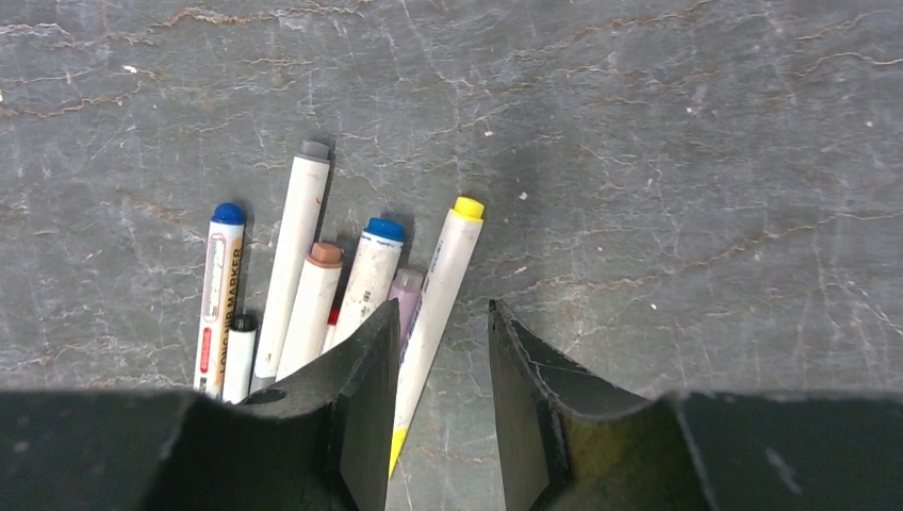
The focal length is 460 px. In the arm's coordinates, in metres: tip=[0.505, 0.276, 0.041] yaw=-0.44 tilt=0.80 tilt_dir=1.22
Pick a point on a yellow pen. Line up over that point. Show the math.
Yellow pen: pixel (442, 277)
Where the gripper would land: (449, 298)
Offset right in the image ≈ -0.003 m
Offset up in the image ≈ 0.008 m
Image right, in the arm's axes = (cos(yaw), sin(yaw)) = (cos(-0.44), sin(-0.44)) = (0.905, -0.426)
Image up, in the arm's axes = (-sin(yaw), cos(yaw)) = (0.426, 0.905)
Move = offset right × image right + offset up × image up = -0.003 × (0.905, -0.426) + 0.008 × (0.426, 0.905) = (0.001, 0.009) m
New position = tip + move = (0.505, 0.276) + (0.001, 0.009) = (0.506, 0.285) m
Length of the move = √(0.001² + 0.009²) = 0.009 m
Lined up to begin with (within 0.02 m)? 0.009 < 0.02, so yes
